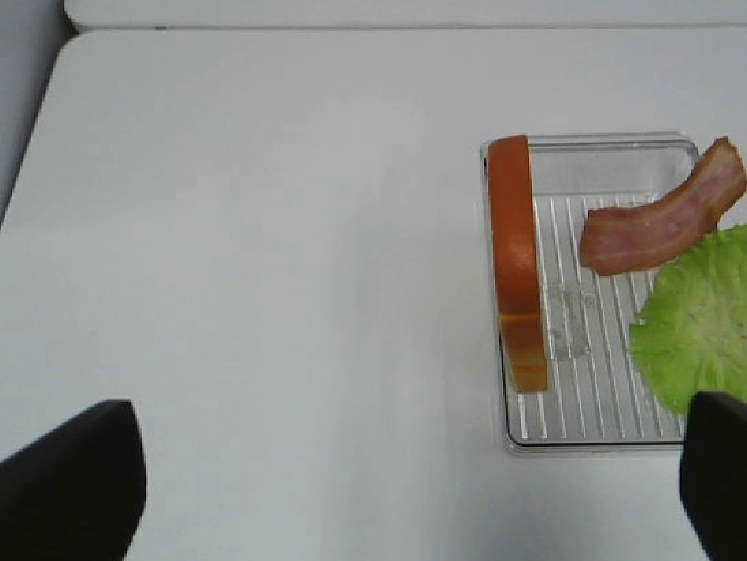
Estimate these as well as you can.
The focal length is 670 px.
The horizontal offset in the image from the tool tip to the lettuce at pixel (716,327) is 174 mm to the right.
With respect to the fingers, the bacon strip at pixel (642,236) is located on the right.
